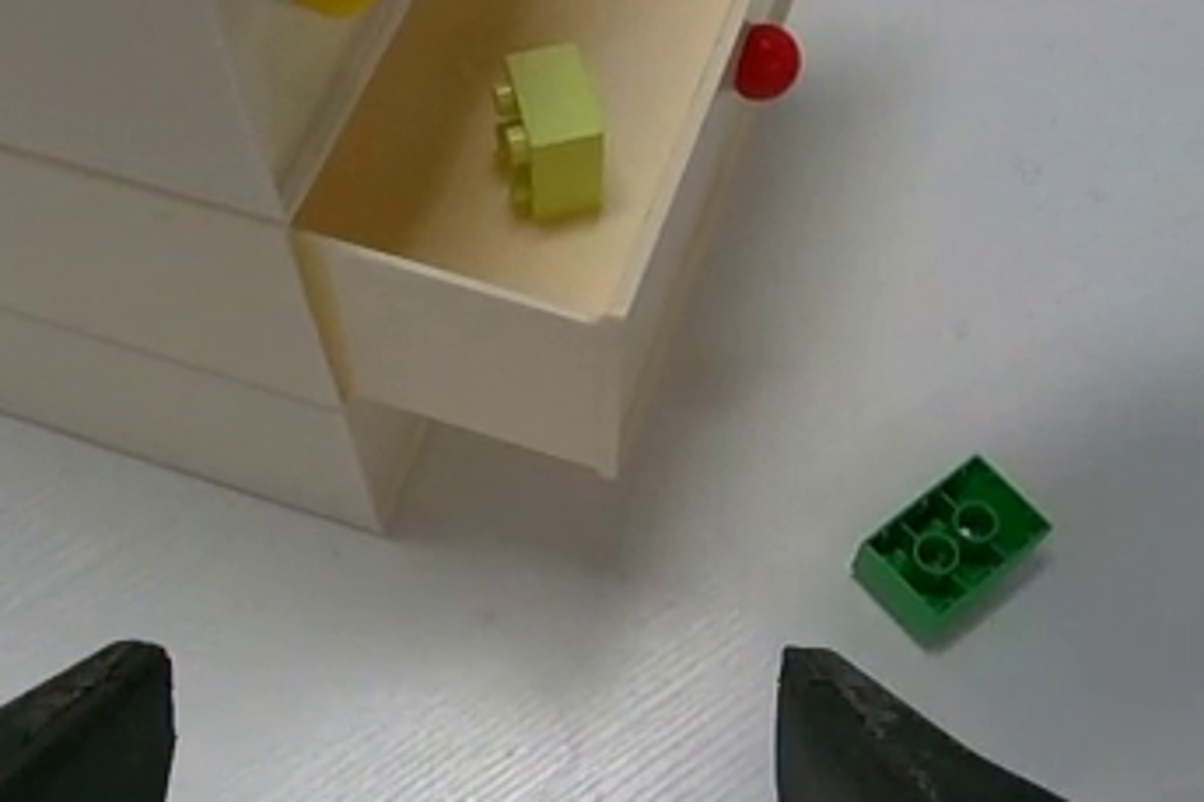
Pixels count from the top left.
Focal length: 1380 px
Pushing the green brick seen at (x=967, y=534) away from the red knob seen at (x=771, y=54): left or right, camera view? right
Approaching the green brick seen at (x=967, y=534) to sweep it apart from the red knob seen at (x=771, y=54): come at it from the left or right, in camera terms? left
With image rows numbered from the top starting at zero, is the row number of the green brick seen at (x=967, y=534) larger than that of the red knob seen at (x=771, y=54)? yes
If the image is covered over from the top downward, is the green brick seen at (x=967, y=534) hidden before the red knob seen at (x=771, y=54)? no
